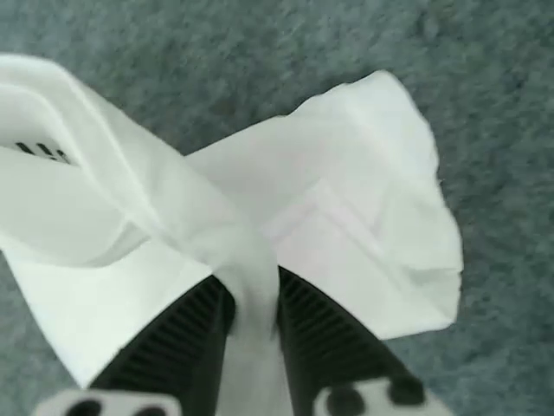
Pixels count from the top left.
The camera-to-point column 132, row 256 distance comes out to 0.17 metres.
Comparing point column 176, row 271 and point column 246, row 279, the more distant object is point column 176, row 271.
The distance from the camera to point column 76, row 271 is 0.17 metres.
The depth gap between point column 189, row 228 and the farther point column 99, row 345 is 0.04 metres.
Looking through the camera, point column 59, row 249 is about 0.17 metres away.
